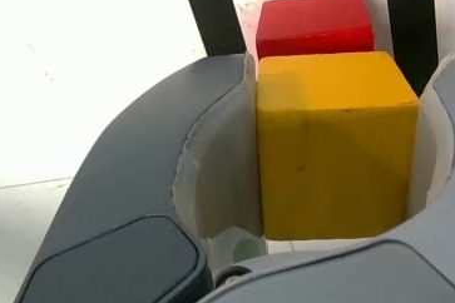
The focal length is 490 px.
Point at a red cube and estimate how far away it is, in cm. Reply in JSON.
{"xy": [315, 25], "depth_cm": 17.2}
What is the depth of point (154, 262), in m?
0.068
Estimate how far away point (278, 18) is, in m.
0.183
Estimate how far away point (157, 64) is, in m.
0.222
